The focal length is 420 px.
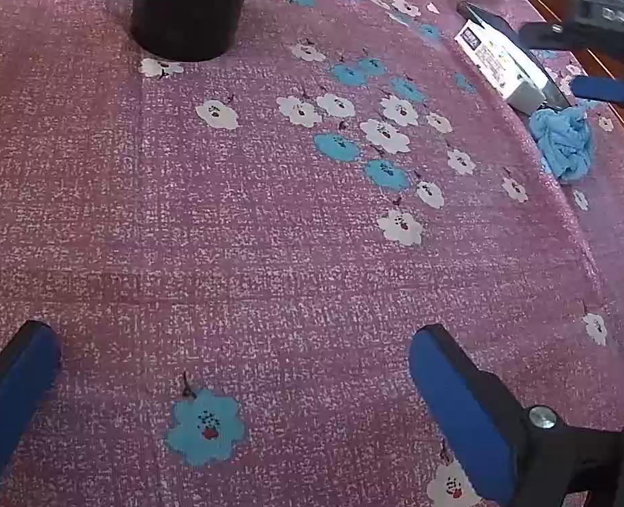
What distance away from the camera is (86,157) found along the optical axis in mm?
138

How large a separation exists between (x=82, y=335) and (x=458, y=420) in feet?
0.343

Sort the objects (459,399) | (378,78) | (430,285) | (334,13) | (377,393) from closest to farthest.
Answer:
(459,399)
(377,393)
(430,285)
(378,78)
(334,13)

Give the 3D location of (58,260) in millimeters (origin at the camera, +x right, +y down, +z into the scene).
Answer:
(-80, 4, 115)

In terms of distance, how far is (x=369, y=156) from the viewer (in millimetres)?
195

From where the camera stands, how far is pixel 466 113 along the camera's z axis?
0.835ft

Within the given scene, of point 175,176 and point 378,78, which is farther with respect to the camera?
point 378,78

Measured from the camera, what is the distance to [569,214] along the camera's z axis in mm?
241

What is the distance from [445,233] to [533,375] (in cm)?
7.9

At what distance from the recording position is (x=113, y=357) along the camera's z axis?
111 mm

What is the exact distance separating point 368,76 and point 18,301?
21.6 centimetres

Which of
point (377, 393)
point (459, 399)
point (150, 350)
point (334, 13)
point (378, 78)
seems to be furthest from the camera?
point (334, 13)

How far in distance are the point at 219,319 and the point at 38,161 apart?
0.293 feet

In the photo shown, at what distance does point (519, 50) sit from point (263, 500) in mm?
443

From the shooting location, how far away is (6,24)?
152 mm

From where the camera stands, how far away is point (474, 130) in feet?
0.813

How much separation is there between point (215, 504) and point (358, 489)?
4.5 cm

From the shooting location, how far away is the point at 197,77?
0.180m

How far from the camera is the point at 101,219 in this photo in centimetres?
12.9

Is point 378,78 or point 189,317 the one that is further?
point 378,78

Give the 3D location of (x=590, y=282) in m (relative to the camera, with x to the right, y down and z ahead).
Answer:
(0.178, 0.023, 0.222)

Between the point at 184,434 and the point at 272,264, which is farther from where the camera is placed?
the point at 272,264

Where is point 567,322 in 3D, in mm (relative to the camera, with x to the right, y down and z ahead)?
(139, 40, 194)
